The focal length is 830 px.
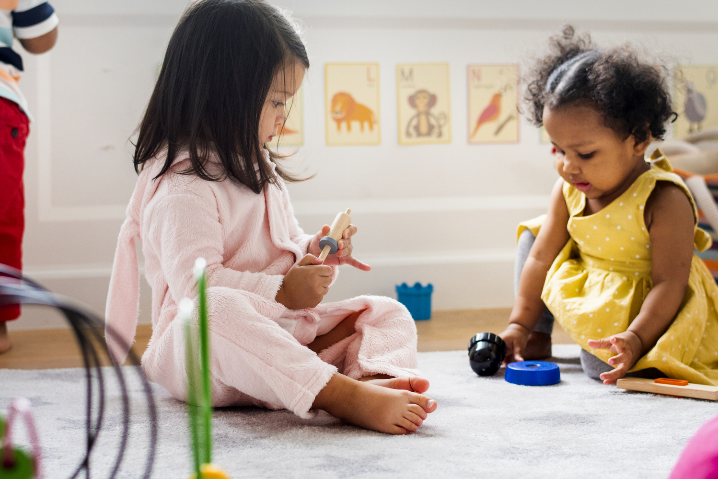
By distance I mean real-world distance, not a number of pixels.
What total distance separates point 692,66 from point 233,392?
58.8 inches

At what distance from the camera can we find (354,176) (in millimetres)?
1844

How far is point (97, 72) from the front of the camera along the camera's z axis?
5.61 ft

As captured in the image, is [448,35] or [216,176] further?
[448,35]

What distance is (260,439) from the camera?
34.5 inches

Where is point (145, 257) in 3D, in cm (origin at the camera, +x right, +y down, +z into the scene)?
(-28, 2, 110)

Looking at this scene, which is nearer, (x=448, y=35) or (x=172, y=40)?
(x=172, y=40)

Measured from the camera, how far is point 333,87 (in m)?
1.83

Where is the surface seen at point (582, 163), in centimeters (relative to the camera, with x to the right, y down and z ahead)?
(32, -11, 119)

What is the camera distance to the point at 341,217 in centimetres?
109

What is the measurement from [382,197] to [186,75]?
2.82ft

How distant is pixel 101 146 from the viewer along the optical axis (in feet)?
5.62

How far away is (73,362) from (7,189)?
1.09 ft

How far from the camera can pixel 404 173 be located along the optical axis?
1.87 metres

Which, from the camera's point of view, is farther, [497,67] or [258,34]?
[497,67]

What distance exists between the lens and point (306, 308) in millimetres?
1049

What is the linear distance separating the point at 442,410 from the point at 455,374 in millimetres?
226

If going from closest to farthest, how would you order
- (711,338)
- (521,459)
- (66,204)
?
(521,459) < (711,338) < (66,204)

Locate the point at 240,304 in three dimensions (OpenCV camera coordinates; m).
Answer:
(-0.13, 0.07, 0.94)

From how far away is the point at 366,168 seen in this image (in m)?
1.85

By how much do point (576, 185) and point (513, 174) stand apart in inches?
27.4

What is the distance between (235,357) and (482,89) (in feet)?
3.80

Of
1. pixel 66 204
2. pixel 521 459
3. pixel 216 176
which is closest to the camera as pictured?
pixel 521 459
